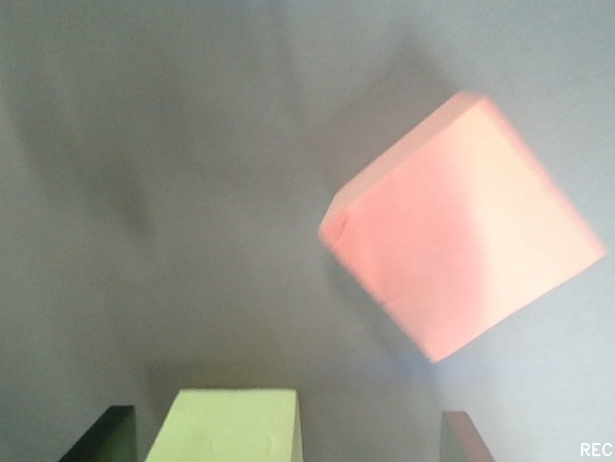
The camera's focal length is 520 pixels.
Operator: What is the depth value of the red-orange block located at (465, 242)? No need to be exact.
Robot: That's 6 inches.
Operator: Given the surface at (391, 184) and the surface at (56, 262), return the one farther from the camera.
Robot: I'd go with the surface at (56, 262).
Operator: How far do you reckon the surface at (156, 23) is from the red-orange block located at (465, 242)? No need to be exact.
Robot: My estimate is 6 inches.
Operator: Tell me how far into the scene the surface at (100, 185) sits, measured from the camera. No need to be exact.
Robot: About 9 inches.
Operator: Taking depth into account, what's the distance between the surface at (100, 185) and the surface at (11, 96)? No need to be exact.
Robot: roughly 2 inches
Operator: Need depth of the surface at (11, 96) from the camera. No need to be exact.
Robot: The depth is 9 inches.
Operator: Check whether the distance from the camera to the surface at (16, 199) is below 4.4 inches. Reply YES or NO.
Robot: NO
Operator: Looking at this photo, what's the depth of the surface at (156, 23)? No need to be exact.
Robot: It's roughly 8 inches from the lens.
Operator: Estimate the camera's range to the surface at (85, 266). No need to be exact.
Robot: Depth: 10 inches.
